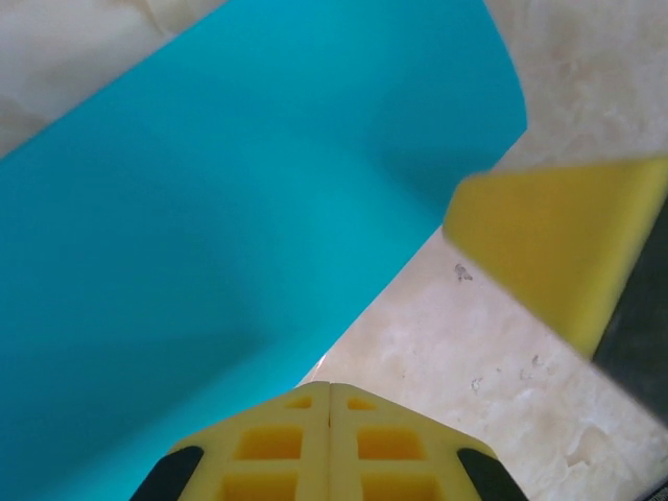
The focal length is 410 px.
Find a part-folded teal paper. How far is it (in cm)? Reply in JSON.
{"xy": [203, 224], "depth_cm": 10.6}
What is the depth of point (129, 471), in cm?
10.8
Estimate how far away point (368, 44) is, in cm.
12.3
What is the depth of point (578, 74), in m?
0.182
